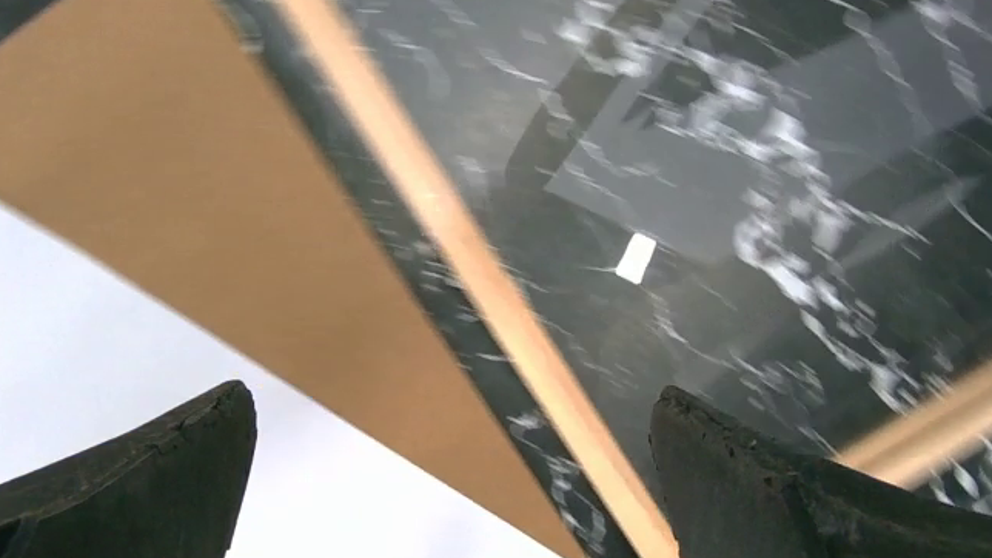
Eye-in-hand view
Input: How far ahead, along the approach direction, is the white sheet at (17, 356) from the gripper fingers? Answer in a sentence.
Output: Along where the gripper points, the separation between its tips and the white sheet is 11.3 cm.
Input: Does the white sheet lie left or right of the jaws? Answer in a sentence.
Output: The white sheet is positioned to the gripper's left.
